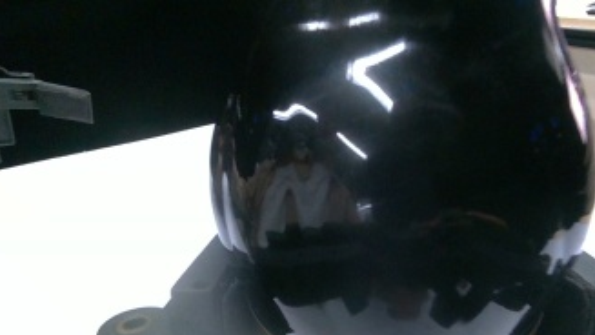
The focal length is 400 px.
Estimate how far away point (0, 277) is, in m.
0.280
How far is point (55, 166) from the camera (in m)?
0.443
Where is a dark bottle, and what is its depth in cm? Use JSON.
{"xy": [403, 170], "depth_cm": 4.9}
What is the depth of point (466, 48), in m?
0.048
